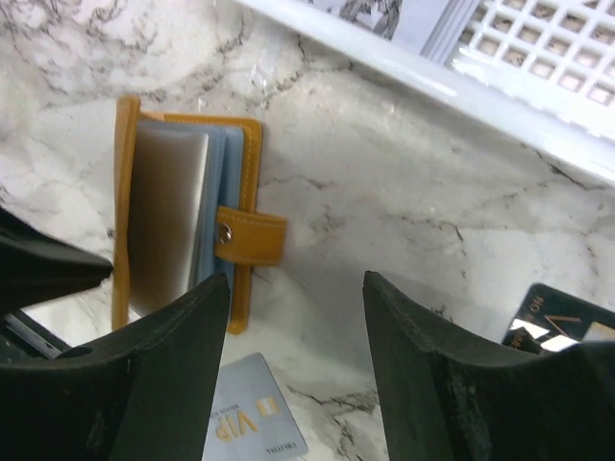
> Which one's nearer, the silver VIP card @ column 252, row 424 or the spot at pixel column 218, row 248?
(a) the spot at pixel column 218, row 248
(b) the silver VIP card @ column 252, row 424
(a)
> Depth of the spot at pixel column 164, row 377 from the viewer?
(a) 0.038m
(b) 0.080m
(b)
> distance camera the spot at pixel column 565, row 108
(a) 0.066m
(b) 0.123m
(b)
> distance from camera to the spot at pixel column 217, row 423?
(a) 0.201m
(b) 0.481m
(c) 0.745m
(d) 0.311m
(a)
